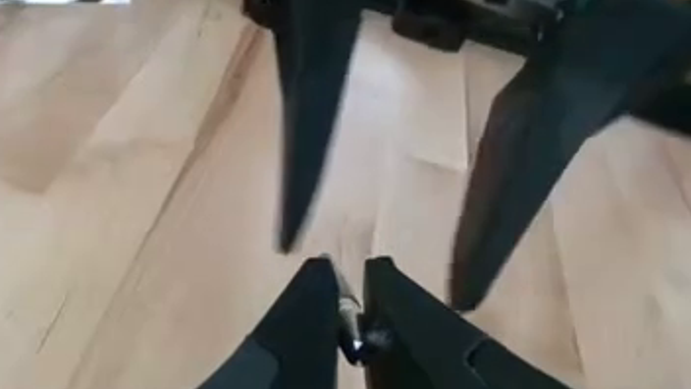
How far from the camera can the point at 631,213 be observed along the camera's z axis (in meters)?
0.36

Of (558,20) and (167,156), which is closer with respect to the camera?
(558,20)

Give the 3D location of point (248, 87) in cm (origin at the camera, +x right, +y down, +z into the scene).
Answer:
(-5.5, -6.0, 35.3)

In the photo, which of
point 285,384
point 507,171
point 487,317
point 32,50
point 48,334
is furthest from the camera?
point 32,50

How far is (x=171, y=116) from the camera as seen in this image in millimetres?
314

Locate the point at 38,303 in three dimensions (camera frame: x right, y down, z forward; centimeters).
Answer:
(-10.9, 3.9, 21.6)

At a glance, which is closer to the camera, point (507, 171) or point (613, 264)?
point (507, 171)

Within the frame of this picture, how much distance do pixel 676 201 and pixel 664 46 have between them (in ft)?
0.94

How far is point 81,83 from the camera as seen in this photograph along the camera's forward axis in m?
0.31

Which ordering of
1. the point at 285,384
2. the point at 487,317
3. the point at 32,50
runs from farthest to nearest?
the point at 32,50
the point at 487,317
the point at 285,384

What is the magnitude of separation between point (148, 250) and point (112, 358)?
51mm

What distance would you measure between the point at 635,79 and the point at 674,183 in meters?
0.30

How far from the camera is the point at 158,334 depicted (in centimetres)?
22.2

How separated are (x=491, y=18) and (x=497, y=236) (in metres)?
0.06

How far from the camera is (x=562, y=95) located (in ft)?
0.45

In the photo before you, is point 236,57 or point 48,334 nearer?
point 48,334

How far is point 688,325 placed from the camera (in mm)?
309

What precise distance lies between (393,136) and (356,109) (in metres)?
0.03

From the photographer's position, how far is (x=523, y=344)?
0.883 feet

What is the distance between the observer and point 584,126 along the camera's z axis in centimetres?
13.8

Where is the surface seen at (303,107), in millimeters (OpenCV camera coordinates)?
(-9, -18, 131)

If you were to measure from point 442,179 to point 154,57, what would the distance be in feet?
0.57

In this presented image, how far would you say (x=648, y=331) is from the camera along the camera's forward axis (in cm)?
29.8
